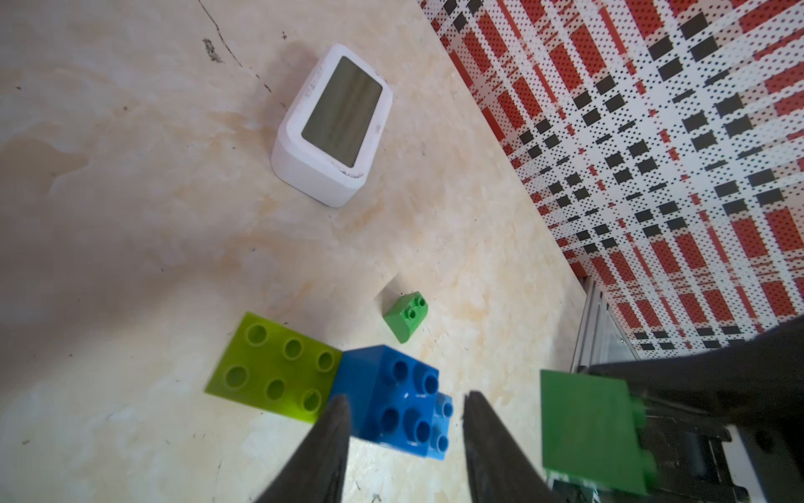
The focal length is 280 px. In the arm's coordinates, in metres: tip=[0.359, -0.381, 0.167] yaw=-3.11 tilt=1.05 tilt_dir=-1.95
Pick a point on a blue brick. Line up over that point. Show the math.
Blue brick: at (389, 385)
Going straight down, the gripper lands at: (386, 407)
Gap right in the picture ≈ 0.001 m
Gap up in the picture ≈ 0.007 m
Picture right, in the arm's axes = (cos(yaw), sin(yaw)) = (cos(-3.11), sin(-3.11)) = (-1.000, -0.032)
Picture up, in the arm's axes = (-sin(yaw), cos(yaw)) = (0.032, -1.000)
Move = gap right × picture right + gap up × picture up = 0.001 × (-1.000, -0.032) + 0.007 × (0.032, -1.000) = (-0.001, -0.007) m
New position = tip + move = (0.359, -0.381) + (-0.001, -0.007) = (0.358, -0.388) m
Distance to move = √((-0.001)² + (-0.007)²) = 0.007 m
Lined up before moving (within 0.02 m)? 0.007 < 0.02, so yes
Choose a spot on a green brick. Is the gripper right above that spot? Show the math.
Green brick: at (274, 372)
Going straight down, the gripper lands at: (386, 407)
Gap right in the picture ≈ -0.034 m
Gap up in the picture ≈ 0.011 m
Picture right, in the arm's axes = (cos(yaw), sin(yaw)) = (cos(-3.11), sin(-3.11)) = (-1.000, -0.032)
Picture up, in the arm's axes = (-sin(yaw), cos(yaw)) = (0.032, -1.000)
Move = gap right × picture right + gap up × picture up = -0.034 × (-1.000, -0.032) + 0.011 × (0.032, -1.000) = (0.034, -0.010) m
New position = tip + move = (0.359, -0.381) + (0.034, -0.010) = (0.393, -0.391) m
Distance to move = √(0.034² + (-0.010)²) = 0.035 m
Lined up (within 0.02 m)? 0.035 ≥ 0.02, so no
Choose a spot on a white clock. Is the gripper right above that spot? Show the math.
White clock: at (331, 130)
Going straight down, the gripper lands at: (386, 407)
Gap right in the picture ≈ -0.014 m
Gap up in the picture ≈ 0.191 m
Picture right, in the arm's axes = (cos(yaw), sin(yaw)) = (cos(-3.11), sin(-3.11)) = (-1.000, -0.032)
Picture up, in the arm's axes = (-sin(yaw), cos(yaw)) = (0.032, -1.000)
Move = gap right × picture right + gap up × picture up = -0.014 × (-1.000, -0.032) + 0.191 × (0.032, -1.000) = (0.020, -0.191) m
New position = tip + move = (0.359, -0.381) + (0.020, -0.191) = (0.379, -0.572) m
Distance to move = √(0.020² + (-0.191)²) = 0.192 m
Lined up (within 0.02 m)? 0.192 ≥ 0.02, so no
